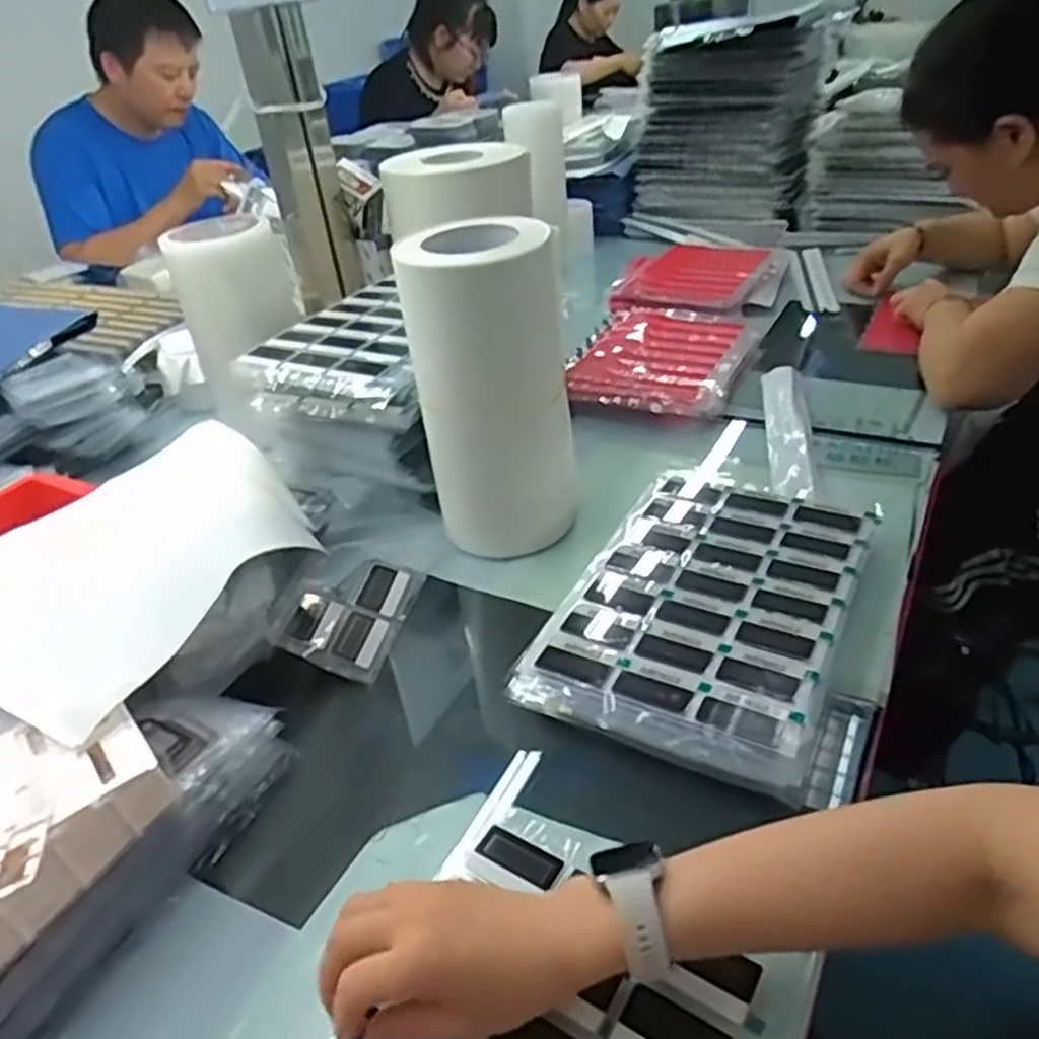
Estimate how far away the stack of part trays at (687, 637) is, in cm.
63.1
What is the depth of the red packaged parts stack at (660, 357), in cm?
99.9
